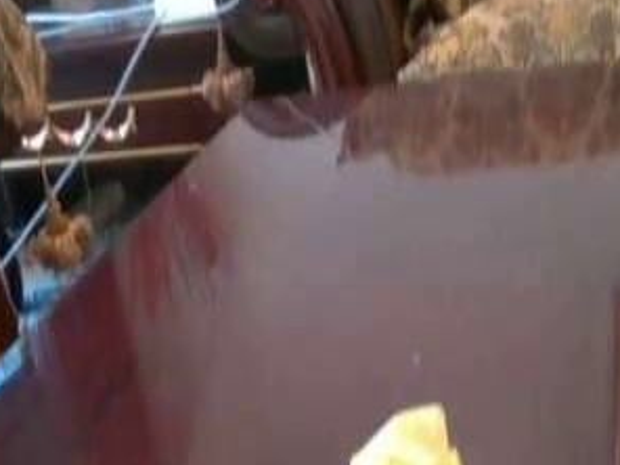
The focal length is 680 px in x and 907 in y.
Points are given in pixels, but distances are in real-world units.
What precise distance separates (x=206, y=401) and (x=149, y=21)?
112.9 cm

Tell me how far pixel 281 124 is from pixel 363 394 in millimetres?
415

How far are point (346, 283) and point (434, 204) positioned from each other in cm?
10.6

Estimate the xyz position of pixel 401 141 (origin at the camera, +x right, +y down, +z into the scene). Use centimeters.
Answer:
(7.9, -5.8, 59.1)

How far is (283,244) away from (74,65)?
1.081 metres

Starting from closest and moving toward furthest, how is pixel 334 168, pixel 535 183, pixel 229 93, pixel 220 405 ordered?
pixel 220 405 → pixel 535 183 → pixel 334 168 → pixel 229 93

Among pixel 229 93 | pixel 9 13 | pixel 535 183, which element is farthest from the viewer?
pixel 229 93

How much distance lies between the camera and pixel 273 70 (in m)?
1.243

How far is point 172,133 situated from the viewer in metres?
1.337

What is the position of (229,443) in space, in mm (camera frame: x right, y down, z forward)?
(-35, 69, 294)

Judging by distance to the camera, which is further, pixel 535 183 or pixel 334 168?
pixel 334 168

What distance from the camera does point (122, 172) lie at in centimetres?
142.4

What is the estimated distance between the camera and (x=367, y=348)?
0.337 metres

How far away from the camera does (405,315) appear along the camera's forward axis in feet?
1.177

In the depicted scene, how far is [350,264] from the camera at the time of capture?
1.366 ft

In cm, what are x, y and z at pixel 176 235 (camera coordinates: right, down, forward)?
(-9.7, 0.2, 50.2)

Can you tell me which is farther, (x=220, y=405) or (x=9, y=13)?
(x=9, y=13)

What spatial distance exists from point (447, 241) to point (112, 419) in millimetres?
214

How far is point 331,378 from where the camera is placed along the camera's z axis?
0.321 metres

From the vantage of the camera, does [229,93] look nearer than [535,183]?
No

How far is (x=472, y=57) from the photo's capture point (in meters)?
1.066

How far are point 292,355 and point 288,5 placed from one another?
2.879 feet

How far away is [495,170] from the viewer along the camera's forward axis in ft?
1.651
